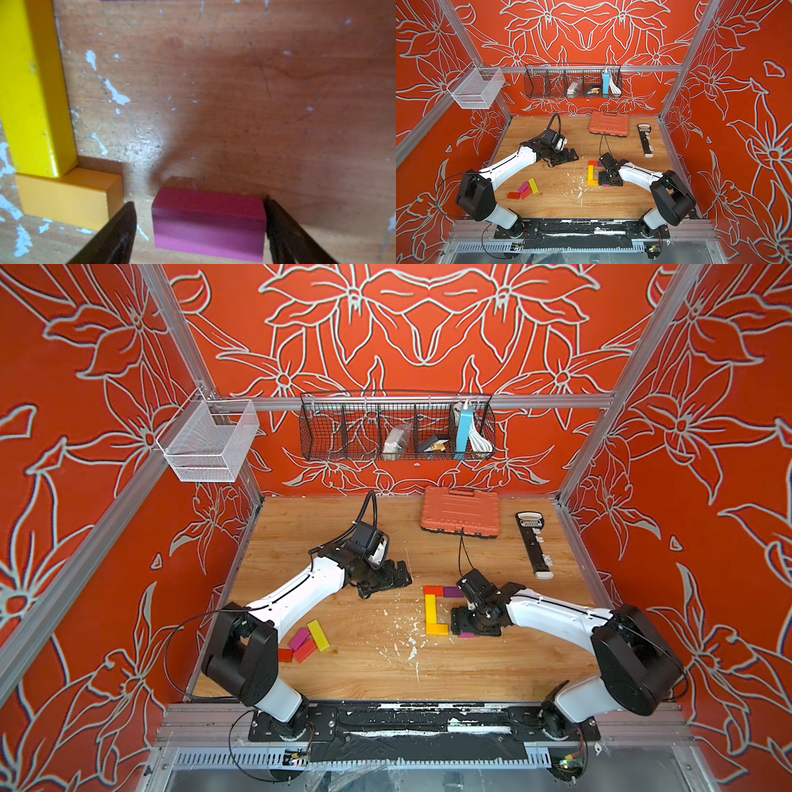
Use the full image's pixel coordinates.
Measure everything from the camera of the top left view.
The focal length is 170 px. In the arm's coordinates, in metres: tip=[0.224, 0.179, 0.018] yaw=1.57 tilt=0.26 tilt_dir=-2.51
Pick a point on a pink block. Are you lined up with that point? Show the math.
Pink block: at (207, 223)
Going straight down, the gripper lands at: (202, 210)
Offset right in the image: about 0.004 m
Offset up in the image: about 0.001 m
Image right, in the arm's axes = (cos(yaw), sin(yaw)) = (cos(1.57), sin(1.57)) = (0.001, 1.000)
Image up, in the arm's axes = (-sin(yaw), cos(yaw)) = (-1.000, 0.001)
Move = offset right * image right + offset up * image up = 0.004 * (0.001, 1.000) + 0.001 * (-1.000, 0.001) = (-0.001, 0.004) m
New position = tip + move = (0.224, 0.179) + (-0.001, 0.004) = (0.223, 0.183) m
Distance to move = sqrt((-0.001)^2 + 0.004^2) = 0.004 m
Lined up (within 0.02 m)? 0.004 < 0.02, so yes
